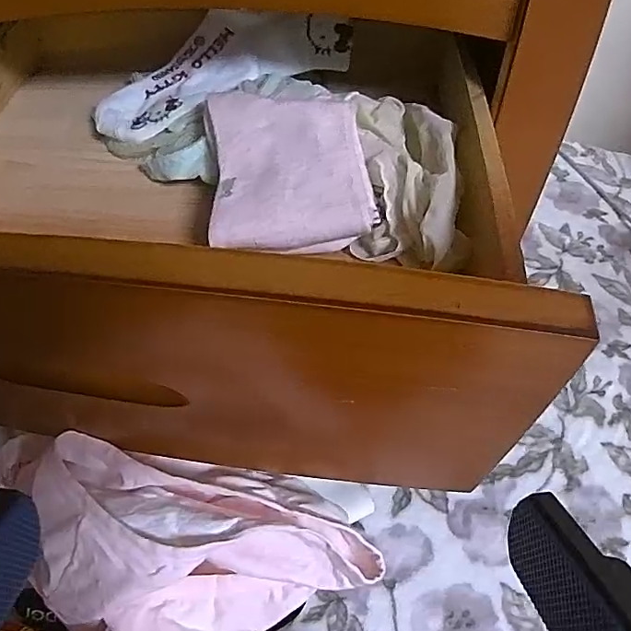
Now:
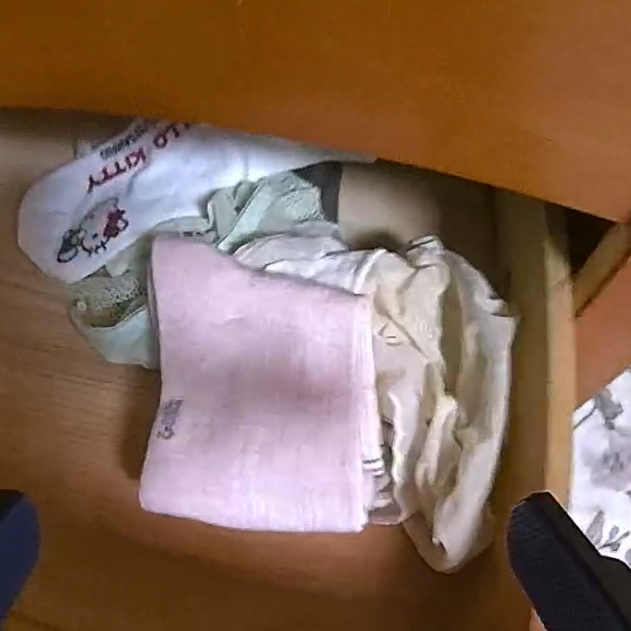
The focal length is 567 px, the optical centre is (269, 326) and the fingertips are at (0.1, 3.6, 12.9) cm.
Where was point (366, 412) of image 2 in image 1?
[361, 168]
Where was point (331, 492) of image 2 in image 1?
[345, 205]
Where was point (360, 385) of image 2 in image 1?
[355, 151]
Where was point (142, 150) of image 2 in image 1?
[183, 71]
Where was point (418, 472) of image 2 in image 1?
[404, 206]
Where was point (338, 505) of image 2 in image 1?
[351, 212]
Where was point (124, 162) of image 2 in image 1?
[171, 79]
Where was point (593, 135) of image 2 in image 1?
out of view
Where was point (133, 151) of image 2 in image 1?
[176, 73]
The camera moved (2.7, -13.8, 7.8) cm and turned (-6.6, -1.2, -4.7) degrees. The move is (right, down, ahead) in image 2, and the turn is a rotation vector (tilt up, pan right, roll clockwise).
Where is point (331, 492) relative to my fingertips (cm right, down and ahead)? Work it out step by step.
Same point in image 1: (345, 205)
Lens distortion: small
With the camera's turn undone = (345, 205) rotated by (6.6, 1.2, 4.7) degrees = (372, 142)
Parallax in y = 142 - 492 = -350 px
Pixels from centre = 142 - 326 = -184 px
Depth = (focal length * move down - pixels from centre * move ahead) / parallax = (567 * (-13.8) - (-184) * 7.8) / (-350) = (-7824.6 - (-1435.2)) / (-350) = -6389.4 / (-350) = 18.3 cm
Right of the camera ≈ 2.1 cm
Down from the camera ≈ 5.5 cm
From the fingertips = (right, down, depth) - fingertips = (2.1, 5.5, 18.3) - (0.1, 3.6, 12.9) = (2.0, 1.9, 5.4) cm
Would the fingertips close on that exact spot? no
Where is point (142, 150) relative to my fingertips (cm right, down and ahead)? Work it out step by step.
Same point in image 1: (183, 71)
Lens distortion: too large to triangulate
Estimated depth ≈ 27.0 cm
Right of the camera ≈ -6.4 cm
Down from the camera ≈ -8.8 cm
From the fingertips = (right, down, depth) - fingertips = (-6.4, -8.8, 27.0) - (0.1, 3.6, 12.9) = (-6.5, -12.4, 14.1) cm
Would the fingertips close on that exact spot? no
